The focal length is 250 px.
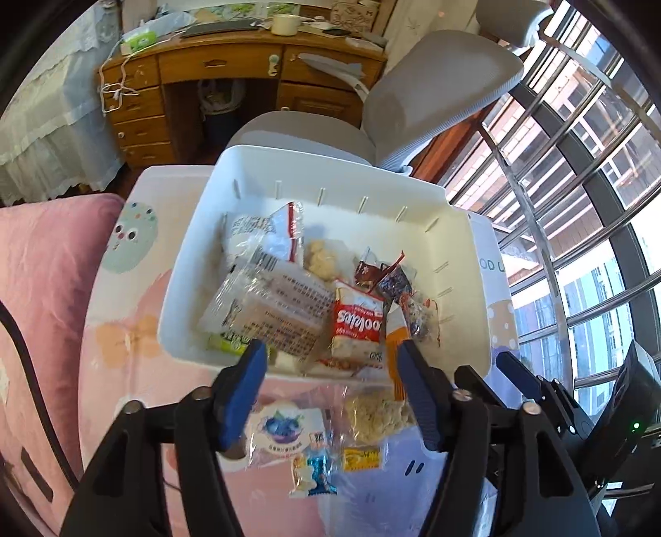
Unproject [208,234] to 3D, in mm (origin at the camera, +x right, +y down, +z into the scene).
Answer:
(-131, -50, 255)

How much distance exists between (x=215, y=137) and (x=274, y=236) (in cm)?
132.0

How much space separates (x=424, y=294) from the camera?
13.14 inches

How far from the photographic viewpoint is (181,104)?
829 mm

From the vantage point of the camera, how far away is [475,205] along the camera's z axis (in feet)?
2.235

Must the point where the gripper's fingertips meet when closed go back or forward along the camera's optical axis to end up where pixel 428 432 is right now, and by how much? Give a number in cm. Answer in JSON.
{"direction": "back", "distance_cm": 6.1}

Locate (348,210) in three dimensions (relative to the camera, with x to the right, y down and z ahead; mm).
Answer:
(28, -101, 359)

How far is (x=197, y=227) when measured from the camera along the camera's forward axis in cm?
22.2

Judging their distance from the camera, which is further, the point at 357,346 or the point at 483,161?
the point at 483,161

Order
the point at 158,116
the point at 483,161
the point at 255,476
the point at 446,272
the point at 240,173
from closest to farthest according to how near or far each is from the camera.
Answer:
the point at 255,476
the point at 240,173
the point at 446,272
the point at 483,161
the point at 158,116

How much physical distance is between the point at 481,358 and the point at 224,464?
0.987 feet

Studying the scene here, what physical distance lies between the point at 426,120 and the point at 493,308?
361 millimetres

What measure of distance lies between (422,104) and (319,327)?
0.486 metres

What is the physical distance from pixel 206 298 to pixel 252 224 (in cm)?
9.7

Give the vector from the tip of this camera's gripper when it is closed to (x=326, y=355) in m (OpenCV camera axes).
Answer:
(-0.002, 0.037, 0.107)

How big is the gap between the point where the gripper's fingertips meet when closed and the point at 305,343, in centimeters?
10.4

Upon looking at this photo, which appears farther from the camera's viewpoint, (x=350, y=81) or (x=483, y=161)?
(x=350, y=81)

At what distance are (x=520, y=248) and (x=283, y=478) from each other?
1.903m

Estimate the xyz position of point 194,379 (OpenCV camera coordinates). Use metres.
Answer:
(-0.147, 0.110, 0.237)

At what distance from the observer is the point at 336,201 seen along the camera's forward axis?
346mm

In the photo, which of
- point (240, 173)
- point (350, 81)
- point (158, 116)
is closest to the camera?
point (240, 173)

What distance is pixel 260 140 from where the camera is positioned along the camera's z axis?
35.7cm

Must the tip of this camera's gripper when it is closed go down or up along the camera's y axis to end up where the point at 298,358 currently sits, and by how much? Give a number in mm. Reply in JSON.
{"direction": "down", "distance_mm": 39}

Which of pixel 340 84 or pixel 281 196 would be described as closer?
pixel 281 196

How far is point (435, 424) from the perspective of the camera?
0.066m

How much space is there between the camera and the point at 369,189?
1.051 ft

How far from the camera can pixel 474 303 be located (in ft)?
0.851
